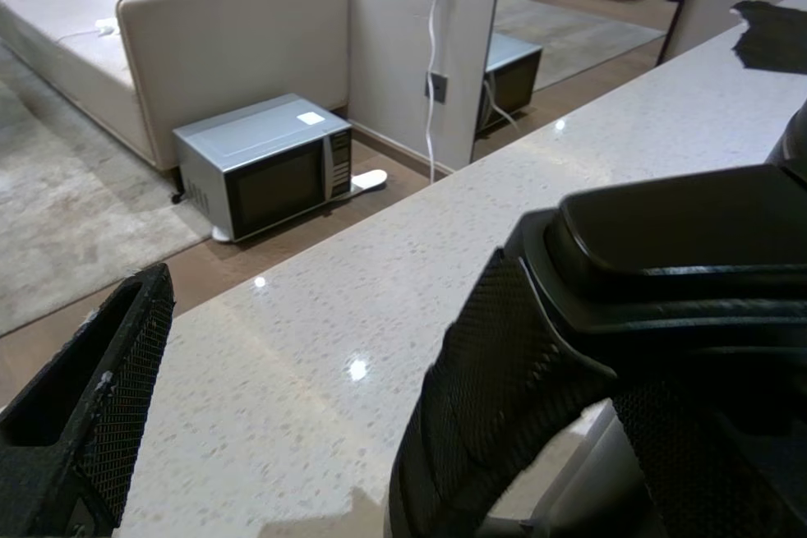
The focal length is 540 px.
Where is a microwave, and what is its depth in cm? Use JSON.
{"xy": [264, 154], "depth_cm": 151.2}
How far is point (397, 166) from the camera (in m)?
1.914
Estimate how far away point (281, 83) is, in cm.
178.1
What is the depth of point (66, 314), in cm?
144.8
